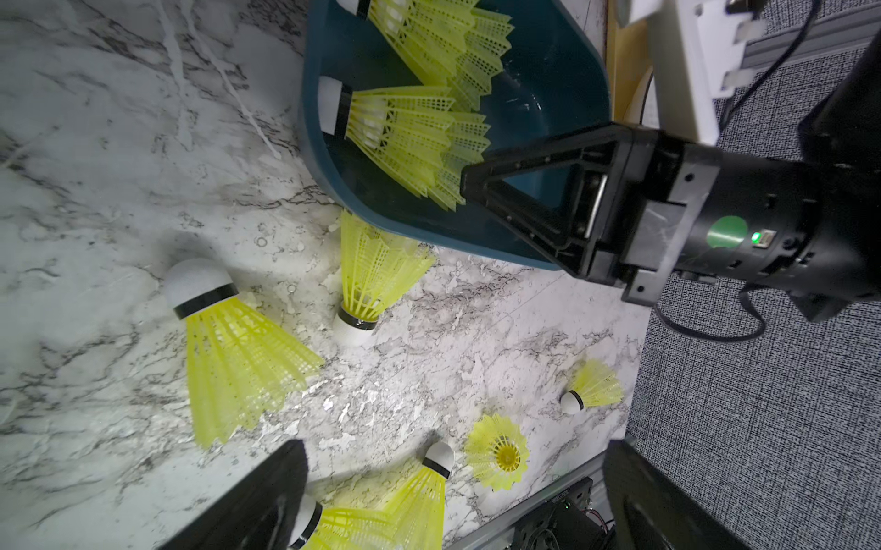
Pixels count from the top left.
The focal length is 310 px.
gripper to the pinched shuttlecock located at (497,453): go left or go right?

To bring the tool in line with the pinched shuttlecock located at (497,453), nudge it right.

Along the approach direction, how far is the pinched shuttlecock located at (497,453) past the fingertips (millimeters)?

Depth-wise, along the approach, the pinched shuttlecock located at (497,453) lies in front of the fingers by 150 millimeters.

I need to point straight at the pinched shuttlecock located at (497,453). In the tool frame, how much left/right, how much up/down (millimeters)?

To line the gripper up with the pinched shuttlecock located at (497,453) in its own frame, it should move 51 millimeters to the right and 210 millimeters down.

